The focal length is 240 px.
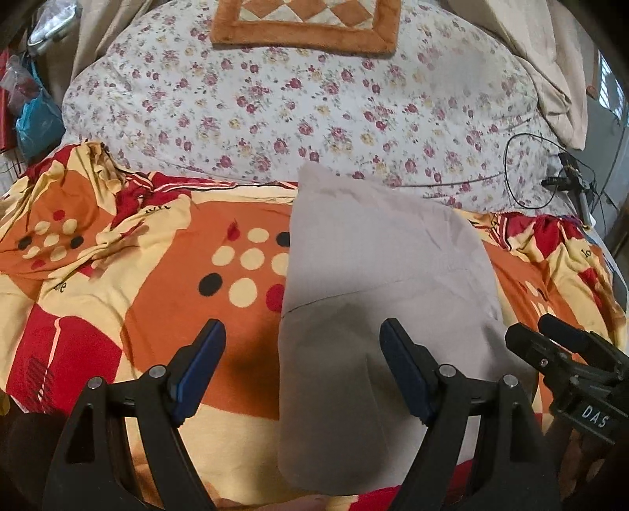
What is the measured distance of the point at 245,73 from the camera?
389mm

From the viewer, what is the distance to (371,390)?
4.98 inches

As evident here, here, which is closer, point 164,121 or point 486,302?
point 486,302

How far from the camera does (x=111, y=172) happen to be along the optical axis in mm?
385

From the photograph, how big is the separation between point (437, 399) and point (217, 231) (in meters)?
0.315

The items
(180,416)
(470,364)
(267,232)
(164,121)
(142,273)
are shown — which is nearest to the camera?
(180,416)

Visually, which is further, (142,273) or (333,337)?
(142,273)

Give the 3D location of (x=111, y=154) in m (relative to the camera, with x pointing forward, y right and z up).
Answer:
(0.415, -0.473, 0.255)

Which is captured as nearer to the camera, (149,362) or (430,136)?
(149,362)

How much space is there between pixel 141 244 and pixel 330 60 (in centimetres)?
49.3

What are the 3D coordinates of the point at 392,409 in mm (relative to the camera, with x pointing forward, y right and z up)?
(114, 52, -88)

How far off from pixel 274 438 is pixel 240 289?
155 millimetres

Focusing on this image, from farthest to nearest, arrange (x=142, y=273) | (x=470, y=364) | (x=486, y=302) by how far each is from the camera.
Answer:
(x=142, y=273) → (x=486, y=302) → (x=470, y=364)

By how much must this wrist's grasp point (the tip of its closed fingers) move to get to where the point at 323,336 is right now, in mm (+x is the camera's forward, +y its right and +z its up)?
(29, 14, -19)

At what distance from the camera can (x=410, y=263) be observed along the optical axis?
203 millimetres

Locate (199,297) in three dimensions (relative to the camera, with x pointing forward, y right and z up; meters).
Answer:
(0.239, -0.111, -0.042)

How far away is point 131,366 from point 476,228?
2.038 ft

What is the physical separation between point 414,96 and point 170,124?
54.6 centimetres

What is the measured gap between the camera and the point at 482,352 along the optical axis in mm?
131

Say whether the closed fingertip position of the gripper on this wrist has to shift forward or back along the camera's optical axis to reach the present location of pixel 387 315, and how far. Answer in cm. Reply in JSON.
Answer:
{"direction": "forward", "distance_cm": 3.7}

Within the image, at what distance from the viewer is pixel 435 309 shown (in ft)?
0.548

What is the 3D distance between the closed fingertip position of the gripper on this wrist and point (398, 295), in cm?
9.0

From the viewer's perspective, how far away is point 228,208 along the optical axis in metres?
0.381

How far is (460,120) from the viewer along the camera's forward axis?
0.423 m

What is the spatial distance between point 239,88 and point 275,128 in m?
0.131

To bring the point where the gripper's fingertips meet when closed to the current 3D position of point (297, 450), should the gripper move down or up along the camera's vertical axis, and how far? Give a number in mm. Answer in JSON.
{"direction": "down", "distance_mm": 78}

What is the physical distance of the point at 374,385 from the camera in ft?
0.422
